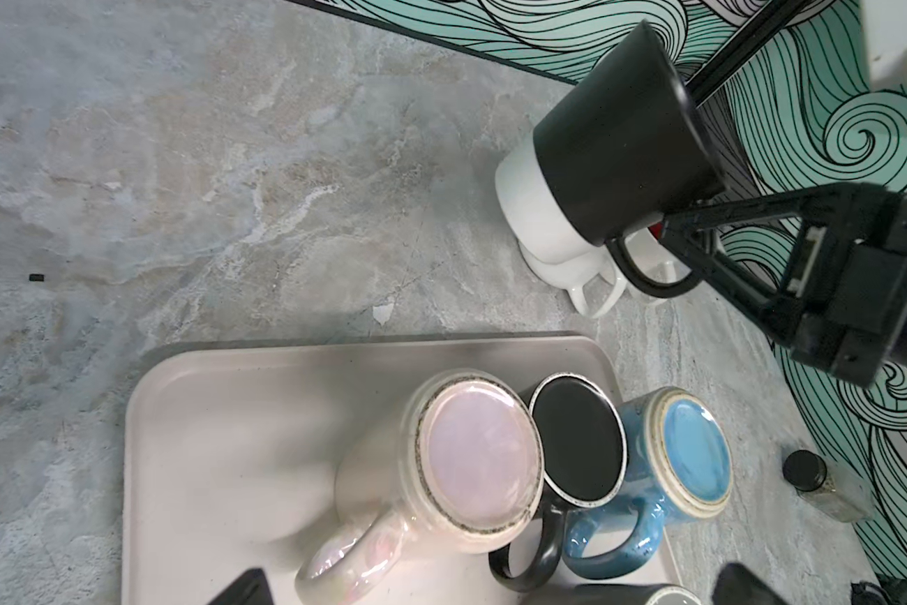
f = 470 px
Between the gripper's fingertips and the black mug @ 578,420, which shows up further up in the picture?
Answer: the black mug @ 578,420
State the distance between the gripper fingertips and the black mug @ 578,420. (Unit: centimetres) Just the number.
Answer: 21.9
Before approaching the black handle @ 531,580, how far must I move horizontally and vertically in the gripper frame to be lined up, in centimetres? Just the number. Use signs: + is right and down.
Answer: (2.3, 16.9)
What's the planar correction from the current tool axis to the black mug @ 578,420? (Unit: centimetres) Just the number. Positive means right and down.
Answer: (5.6, 10.8)
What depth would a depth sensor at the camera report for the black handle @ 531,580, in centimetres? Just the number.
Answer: 27.8
